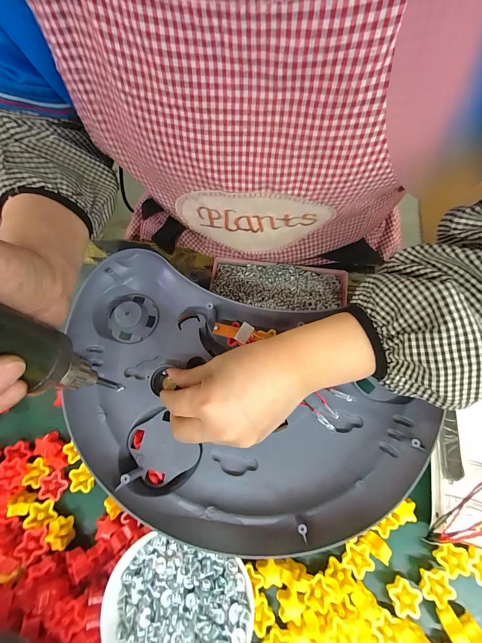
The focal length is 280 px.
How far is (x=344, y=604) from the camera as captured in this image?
9.60 inches

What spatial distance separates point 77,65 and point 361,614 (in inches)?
17.68

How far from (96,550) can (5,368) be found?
0.738 feet

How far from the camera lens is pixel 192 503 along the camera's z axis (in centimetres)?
23.4

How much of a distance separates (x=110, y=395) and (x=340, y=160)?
10.48 inches

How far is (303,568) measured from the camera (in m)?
0.255

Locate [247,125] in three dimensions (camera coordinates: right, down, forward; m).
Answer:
(0.004, -0.113, 0.161)

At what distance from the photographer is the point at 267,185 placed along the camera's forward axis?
0.186 m

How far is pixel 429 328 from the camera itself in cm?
16.6

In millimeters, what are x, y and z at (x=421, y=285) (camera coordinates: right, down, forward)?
(107, -21, 167)

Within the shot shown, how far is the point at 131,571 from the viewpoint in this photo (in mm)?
228

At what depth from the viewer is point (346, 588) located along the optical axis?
0.790 ft

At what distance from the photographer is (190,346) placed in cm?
28.2

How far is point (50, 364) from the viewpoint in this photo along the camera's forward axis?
0.535 ft

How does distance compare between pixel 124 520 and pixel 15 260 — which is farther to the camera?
pixel 124 520

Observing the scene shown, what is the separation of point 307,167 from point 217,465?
0.244 m

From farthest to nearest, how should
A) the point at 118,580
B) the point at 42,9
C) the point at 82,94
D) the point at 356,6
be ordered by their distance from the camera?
the point at 118,580
the point at 82,94
the point at 42,9
the point at 356,6

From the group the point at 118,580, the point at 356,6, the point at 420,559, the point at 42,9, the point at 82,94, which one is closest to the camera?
the point at 356,6

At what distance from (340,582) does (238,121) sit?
0.361 meters

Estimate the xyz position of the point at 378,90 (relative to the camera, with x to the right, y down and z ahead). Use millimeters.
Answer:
(65, -110, 134)

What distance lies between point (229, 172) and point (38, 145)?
0.164 m

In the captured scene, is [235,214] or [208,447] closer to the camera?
[235,214]

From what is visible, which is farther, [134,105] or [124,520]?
[124,520]
